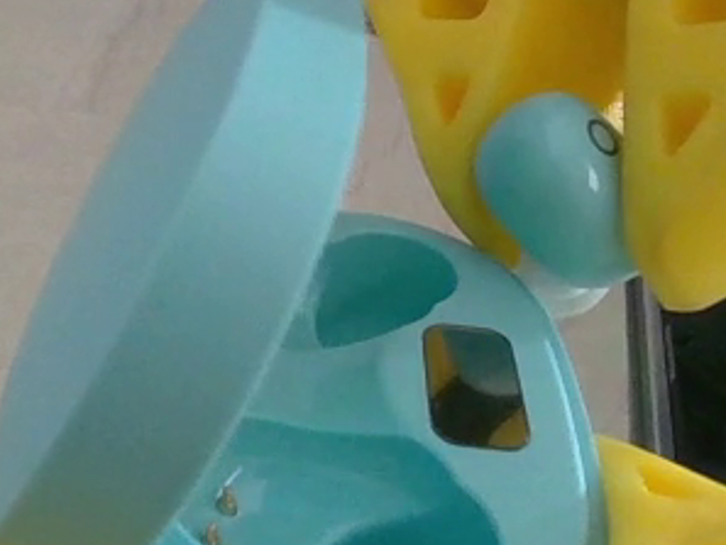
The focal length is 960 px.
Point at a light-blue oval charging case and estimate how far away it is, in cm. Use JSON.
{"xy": [292, 424], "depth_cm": 7.6}
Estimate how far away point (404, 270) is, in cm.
10.1
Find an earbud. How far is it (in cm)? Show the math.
Position in the image: (546, 167)
Endpoints: (541, 97), (562, 279)
Apparent span = sqrt((562 - 541)^2 + (279 - 97)^2) = 183 px
Real span ≈ 1.9 cm
Depth = focal length * real span / apparent span = 960 * 1.9 / 183 = 10.0 cm
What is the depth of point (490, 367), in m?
0.087
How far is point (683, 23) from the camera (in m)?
0.092
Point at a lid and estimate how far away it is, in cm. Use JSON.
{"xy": [182, 270], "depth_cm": 5.3}
